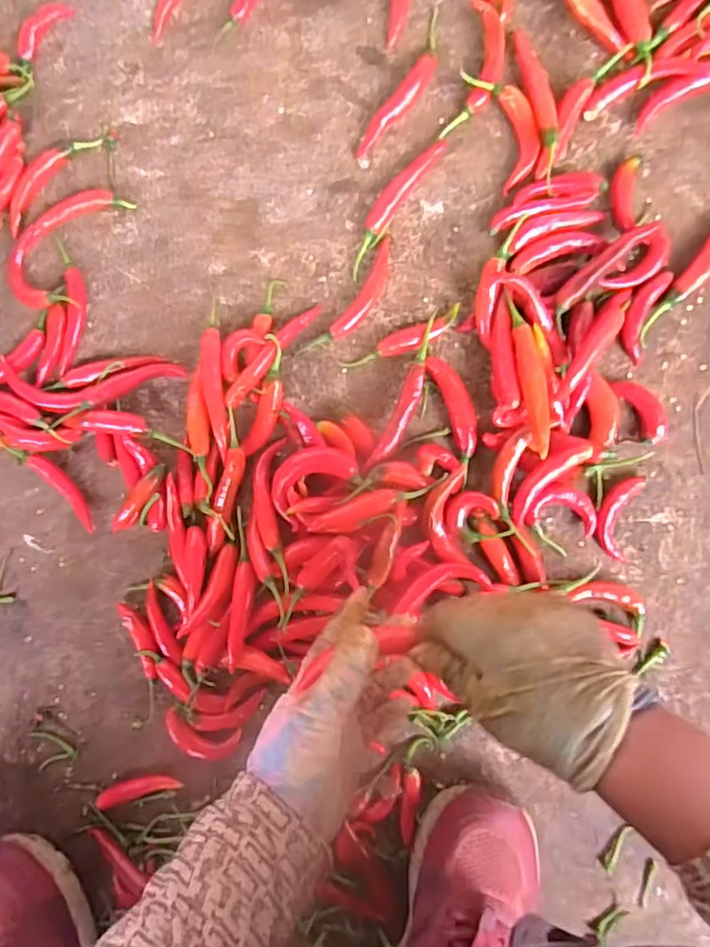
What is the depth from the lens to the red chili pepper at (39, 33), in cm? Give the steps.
Opposite edges: (65, 4), (19, 58)
Actual size across the view ≈ 6.5 cm
Size in the image = √((65 - 19)² + (58 - 4)²) = 71 px
Focal length ≈ 600 px
Distance from the camera = focal length · actual size / size in the image = 600 · 6.5 / 71 = 54.9 cm
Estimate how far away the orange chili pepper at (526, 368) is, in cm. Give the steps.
Opposite edges: (512, 299), (538, 457)
Actual size across the view ≈ 12.5 cm
Size in the image = √((538 - 512)² + (457 - 299)²) = 160 px
Distance from the camera = focal length · actual size / size in the image = 600 · 12.5 / 160 = 46.9 cm
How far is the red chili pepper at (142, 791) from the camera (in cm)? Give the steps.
Opposite edges: (94, 804), (180, 781)
Actual size across the view ≈ 8.1 cm
Size in the image = √((180 - 94)² + (804 - 781)²) = 89 px
Distance from the camera = focal length · actual size / size in the image = 600 · 8.1 / 89 = 54.6 cm
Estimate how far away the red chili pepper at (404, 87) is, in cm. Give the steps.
Opposite edges: (438, 11), (356, 158)
Actual size across the view ≈ 14.3 cm
Size in the image = √((438 - 356)² + (158 - 11)²) = 168 px
Distance from the camera = focal length · actual size / size in the image = 600 · 14.3 / 168 = 51.1 cm
